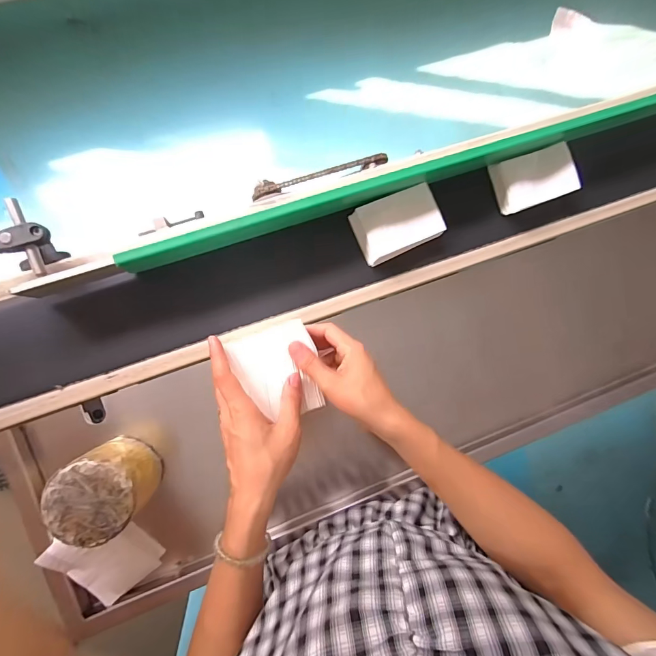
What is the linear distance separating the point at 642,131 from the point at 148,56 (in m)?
1.61

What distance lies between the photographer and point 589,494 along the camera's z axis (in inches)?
66.41

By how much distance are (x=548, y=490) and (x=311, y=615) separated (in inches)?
64.50

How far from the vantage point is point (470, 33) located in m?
2.20

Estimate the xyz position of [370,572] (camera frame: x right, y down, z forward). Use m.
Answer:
(0.034, 0.191, 0.292)

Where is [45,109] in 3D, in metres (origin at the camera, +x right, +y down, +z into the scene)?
(-0.999, -0.769, 1.399)

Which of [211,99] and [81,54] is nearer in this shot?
[81,54]

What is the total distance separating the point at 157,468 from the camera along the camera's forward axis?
1.450 feet

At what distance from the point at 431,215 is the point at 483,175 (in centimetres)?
11.4

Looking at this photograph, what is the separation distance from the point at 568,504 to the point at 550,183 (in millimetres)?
1754

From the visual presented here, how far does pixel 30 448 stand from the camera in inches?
17.37

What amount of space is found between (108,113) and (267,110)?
2.020 feet

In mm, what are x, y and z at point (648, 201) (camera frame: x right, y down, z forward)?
(476, -186, 568)

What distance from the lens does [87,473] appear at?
36.1 centimetres

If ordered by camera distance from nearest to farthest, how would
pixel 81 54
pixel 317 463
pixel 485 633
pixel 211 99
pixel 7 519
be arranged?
1. pixel 485 633
2. pixel 7 519
3. pixel 317 463
4. pixel 81 54
5. pixel 211 99

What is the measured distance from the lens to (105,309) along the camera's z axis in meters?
0.47

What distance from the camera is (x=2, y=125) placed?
4.444ft

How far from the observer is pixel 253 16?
151.2 centimetres

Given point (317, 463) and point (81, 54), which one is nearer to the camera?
point (317, 463)

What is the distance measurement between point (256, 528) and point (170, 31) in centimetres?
177.1

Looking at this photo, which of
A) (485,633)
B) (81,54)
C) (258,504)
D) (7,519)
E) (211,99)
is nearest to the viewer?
(485,633)

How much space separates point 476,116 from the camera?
1.60m

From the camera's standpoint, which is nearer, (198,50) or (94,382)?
(94,382)
